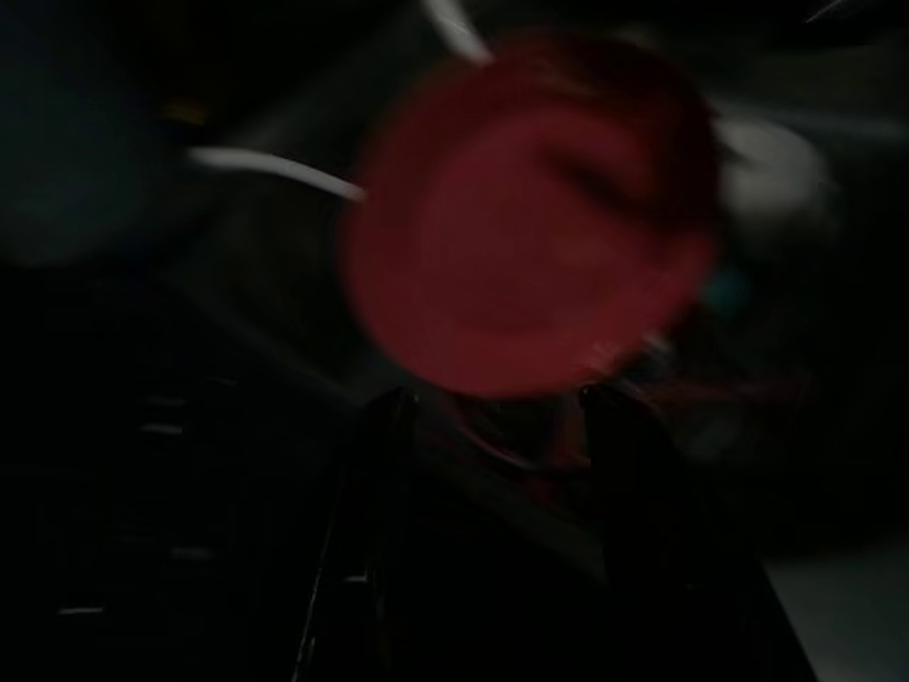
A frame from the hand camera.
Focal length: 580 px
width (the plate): 199 mm
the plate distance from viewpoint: 311 mm
